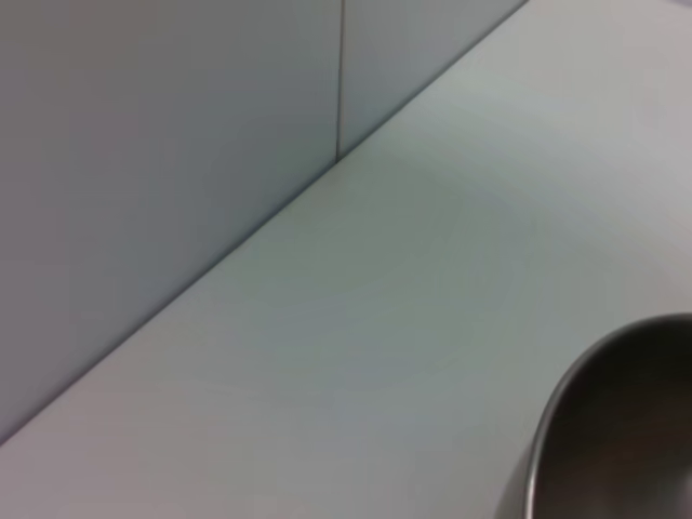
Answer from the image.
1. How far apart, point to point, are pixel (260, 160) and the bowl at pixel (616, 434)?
I'd say 236mm.
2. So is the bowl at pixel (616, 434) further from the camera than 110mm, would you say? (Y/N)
Y
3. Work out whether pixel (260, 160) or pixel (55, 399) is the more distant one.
I think pixel (260, 160).
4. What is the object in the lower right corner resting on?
The metallic container is resting on a plain white surface.
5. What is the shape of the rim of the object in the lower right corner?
The visible part of the rim is curved and appears rounded.
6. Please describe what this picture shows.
The picture shows part of a dark, metallic, open container on a pale surface beside a plain light grey panelled wall.
